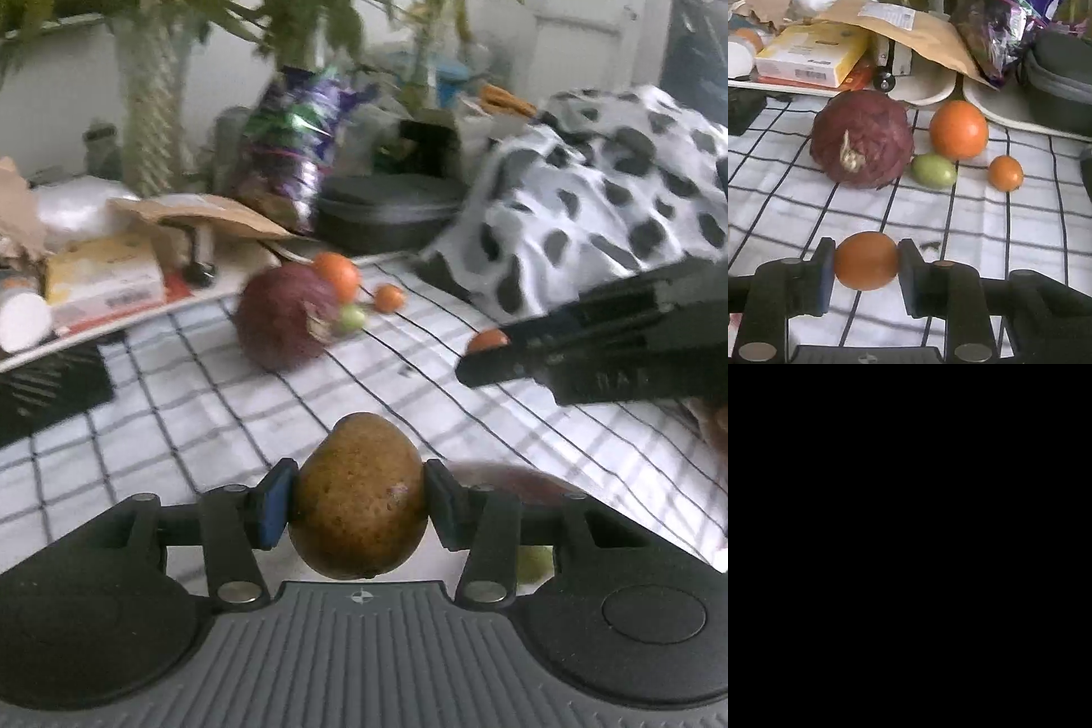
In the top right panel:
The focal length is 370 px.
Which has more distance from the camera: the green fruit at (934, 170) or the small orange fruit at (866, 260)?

The green fruit

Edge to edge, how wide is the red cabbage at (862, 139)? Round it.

8 centimetres

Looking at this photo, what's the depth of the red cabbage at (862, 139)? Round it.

25 centimetres

